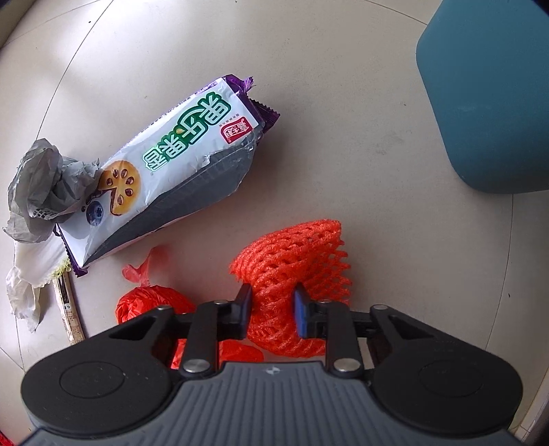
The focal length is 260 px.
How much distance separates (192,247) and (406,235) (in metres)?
0.172

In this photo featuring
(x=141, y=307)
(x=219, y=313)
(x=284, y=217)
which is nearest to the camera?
(x=219, y=313)

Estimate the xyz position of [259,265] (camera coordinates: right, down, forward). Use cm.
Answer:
(-0.9, 2.0, 13.1)

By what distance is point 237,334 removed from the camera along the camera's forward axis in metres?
0.092

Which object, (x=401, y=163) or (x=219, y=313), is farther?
(x=401, y=163)

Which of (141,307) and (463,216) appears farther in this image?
(463,216)

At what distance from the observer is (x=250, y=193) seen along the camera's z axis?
193mm

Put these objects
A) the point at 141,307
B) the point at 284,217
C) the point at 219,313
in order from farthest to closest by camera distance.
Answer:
the point at 284,217
the point at 141,307
the point at 219,313

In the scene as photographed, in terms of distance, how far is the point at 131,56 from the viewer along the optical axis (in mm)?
198

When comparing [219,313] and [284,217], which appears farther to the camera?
[284,217]

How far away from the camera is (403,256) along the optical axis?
19.4 cm

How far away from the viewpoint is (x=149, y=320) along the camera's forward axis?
0.082m

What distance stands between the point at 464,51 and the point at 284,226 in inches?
8.10

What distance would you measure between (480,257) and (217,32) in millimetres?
345

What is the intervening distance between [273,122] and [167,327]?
0.142m

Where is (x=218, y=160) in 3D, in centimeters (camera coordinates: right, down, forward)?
(-3.5, -3.9, 15.0)

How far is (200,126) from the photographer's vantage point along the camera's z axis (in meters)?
0.148

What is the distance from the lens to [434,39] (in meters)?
0.155

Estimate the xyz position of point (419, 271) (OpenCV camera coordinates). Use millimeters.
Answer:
(121, 40, 193)

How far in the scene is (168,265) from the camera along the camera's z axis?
0.188 meters

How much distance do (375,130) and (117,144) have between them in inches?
9.02

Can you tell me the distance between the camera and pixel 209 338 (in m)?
0.072

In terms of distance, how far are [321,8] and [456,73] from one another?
0.532ft
